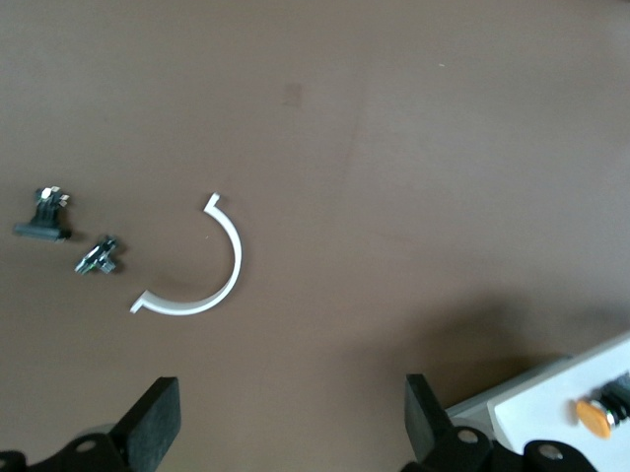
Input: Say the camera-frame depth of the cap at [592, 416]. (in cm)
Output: 40.2 centimetres.
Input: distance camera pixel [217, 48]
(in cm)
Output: 47.7 centimetres.
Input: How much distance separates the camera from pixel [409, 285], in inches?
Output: Estimated at 23.1 inches.
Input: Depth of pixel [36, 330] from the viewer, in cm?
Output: Estimated at 51.2 centimetres.
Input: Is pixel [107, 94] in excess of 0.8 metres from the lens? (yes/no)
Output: No
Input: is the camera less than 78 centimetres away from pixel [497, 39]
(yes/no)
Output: Yes
